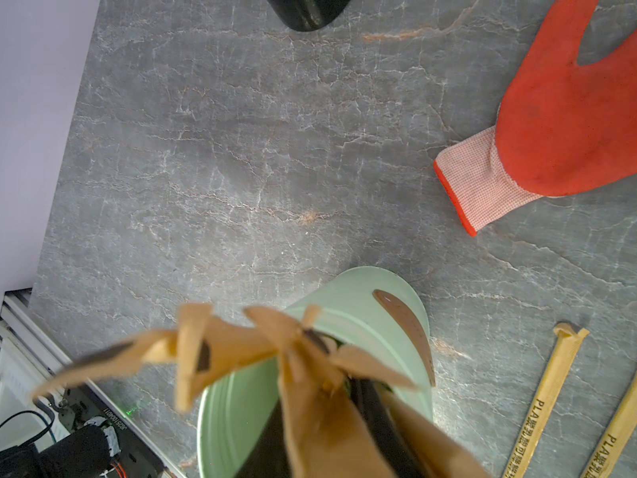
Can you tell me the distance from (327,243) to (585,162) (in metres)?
0.204

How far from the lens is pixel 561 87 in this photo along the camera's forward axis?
186mm

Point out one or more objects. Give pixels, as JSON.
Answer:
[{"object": "mint-green cup", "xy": [354, 298]}]

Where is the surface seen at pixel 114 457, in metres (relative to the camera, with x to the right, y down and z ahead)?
(-0.273, 0.272, 0.374)

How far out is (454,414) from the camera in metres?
0.229

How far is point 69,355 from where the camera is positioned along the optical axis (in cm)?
42.8

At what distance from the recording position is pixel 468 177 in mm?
210

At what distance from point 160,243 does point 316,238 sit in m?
0.215

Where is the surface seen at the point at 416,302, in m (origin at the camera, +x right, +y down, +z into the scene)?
(0.083, 0.049, 0.225)

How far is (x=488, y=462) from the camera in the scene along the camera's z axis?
0.724ft

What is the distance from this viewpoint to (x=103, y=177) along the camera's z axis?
1.263 ft

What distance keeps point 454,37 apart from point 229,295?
31.9 cm

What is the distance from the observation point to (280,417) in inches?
2.79

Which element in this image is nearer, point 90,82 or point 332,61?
point 332,61

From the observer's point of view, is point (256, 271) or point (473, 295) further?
point (256, 271)

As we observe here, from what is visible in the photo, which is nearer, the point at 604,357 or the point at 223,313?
the point at 604,357

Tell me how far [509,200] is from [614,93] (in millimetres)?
91

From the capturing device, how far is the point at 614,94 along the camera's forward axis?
0.577ft
